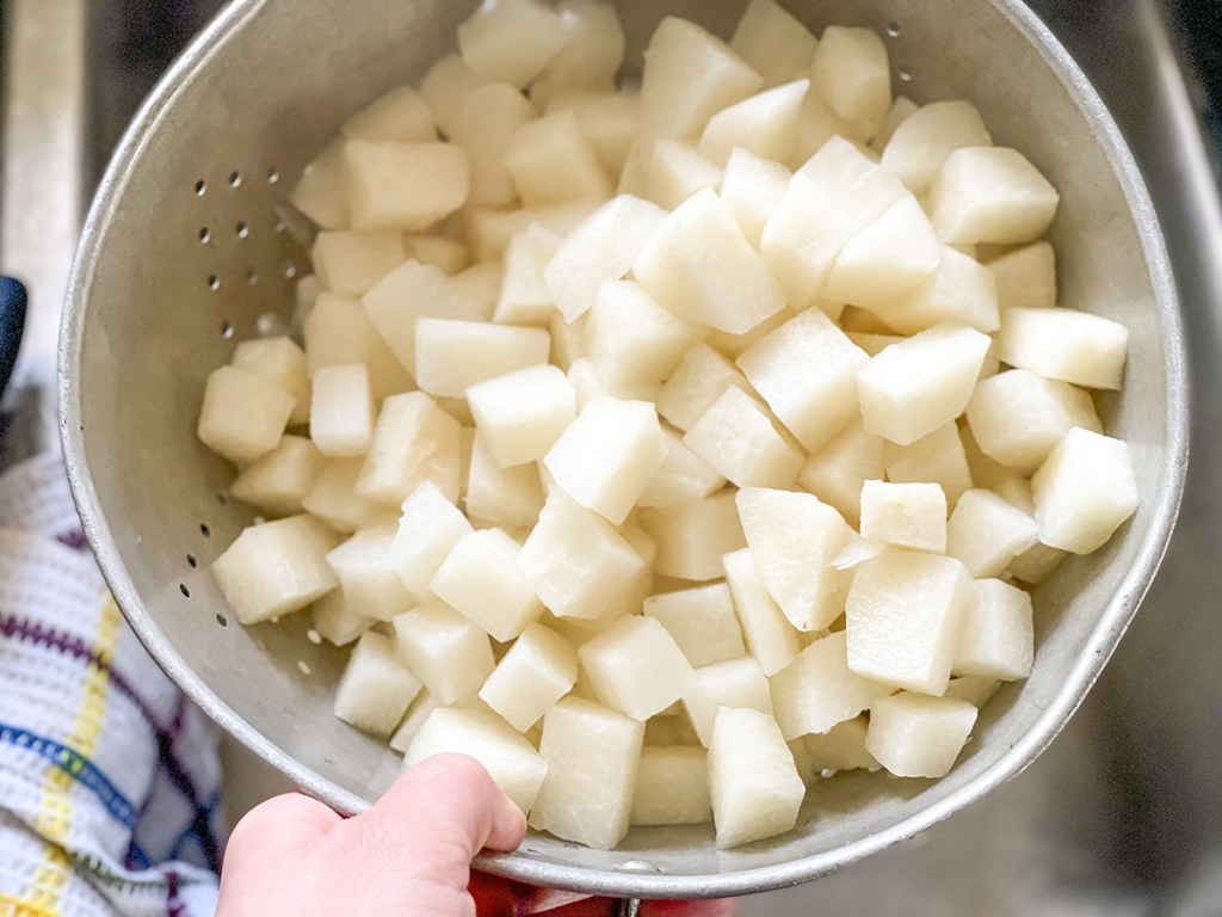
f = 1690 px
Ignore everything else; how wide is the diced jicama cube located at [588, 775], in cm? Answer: About 1.8 cm.
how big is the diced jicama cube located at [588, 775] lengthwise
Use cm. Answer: About 2.9 cm.
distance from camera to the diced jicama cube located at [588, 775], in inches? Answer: About 13.8 in.
